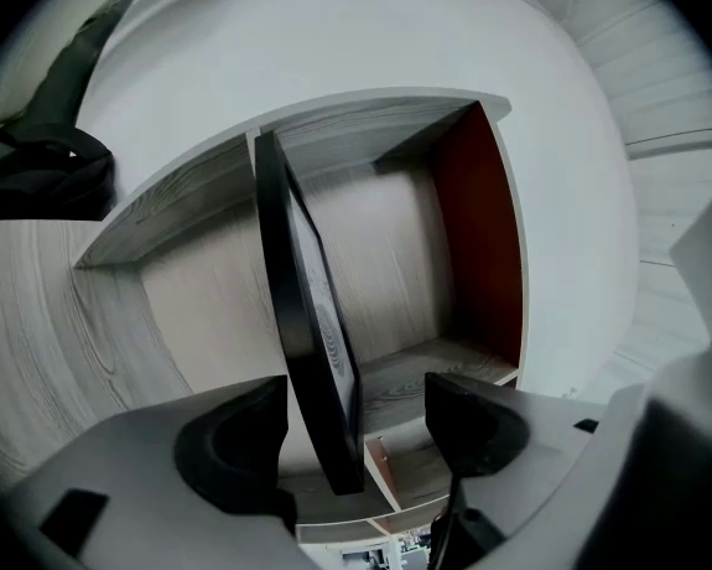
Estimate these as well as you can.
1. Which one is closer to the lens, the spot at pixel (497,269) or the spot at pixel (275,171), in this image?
the spot at pixel (275,171)
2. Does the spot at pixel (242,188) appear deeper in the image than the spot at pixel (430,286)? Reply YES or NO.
NO
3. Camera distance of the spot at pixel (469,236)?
8.7in
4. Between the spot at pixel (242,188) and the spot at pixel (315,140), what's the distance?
4.6in
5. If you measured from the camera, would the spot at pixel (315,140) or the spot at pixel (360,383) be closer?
the spot at pixel (315,140)
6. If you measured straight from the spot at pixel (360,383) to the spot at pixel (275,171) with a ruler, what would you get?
10.2in
